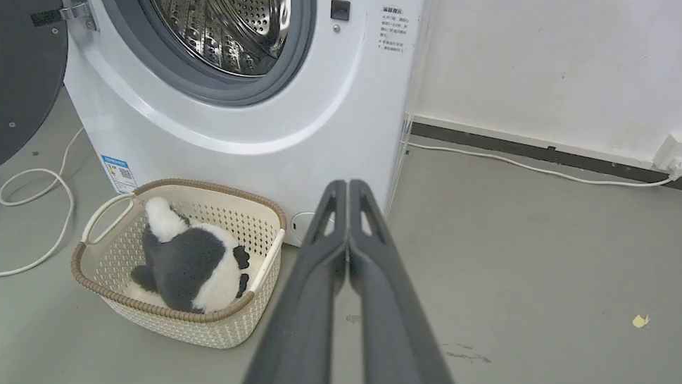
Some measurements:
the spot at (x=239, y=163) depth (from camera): 23.0 in
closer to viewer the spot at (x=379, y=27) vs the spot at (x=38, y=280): The spot at (x=379, y=27)
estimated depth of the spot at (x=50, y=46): 18.7 in
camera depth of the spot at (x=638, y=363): 23.1 in
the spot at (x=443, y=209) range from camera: 33.2 in
